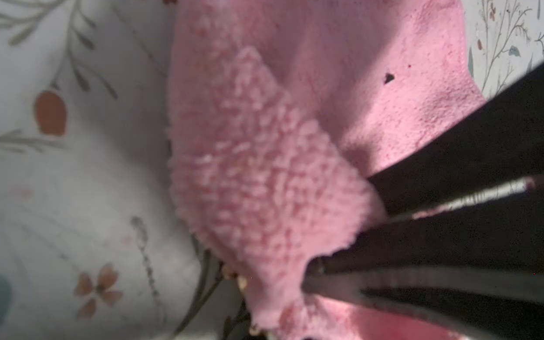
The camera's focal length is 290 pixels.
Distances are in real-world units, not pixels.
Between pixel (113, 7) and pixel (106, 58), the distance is 0.011 metres.
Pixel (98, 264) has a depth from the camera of 0.067 metres.
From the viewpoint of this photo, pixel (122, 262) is 0.070 metres away.
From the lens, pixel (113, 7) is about 0.065 metres away.
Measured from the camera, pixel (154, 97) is 0.072 metres away.
